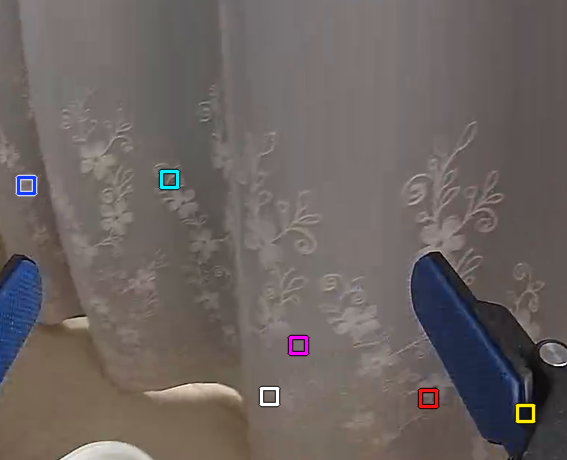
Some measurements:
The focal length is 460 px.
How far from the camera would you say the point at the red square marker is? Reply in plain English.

From the viewpoint of this photo, the point at the red square marker is 40.0 cm away.

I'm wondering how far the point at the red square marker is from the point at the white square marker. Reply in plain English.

The real-world distance between the point at the white square marker and the point at the red square marker is approximately 14.9 cm.

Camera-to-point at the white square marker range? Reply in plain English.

The camera sees the point at the white square marker at a depth of 41.3 cm.

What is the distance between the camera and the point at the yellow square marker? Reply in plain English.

The depth of the point at the yellow square marker is 6.8 cm.

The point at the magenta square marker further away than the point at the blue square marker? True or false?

false

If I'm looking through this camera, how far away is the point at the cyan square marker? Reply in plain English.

The point at the cyan square marker appears at a camera distance of 46.7 cm.

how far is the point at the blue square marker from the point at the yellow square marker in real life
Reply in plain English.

In the real scene, the point at the yellow square marker and the point at the blue square marker are separated by 70.1 cm, point to point.

